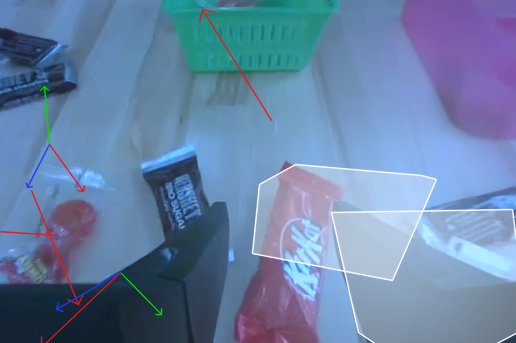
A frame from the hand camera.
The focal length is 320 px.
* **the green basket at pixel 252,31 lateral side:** left
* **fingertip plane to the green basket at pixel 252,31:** 13.2 centimeters
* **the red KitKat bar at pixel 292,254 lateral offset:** right: 0.5 centimeters
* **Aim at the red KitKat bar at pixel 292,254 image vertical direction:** down
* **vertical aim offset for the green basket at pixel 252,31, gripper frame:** up: 6.4 centimeters
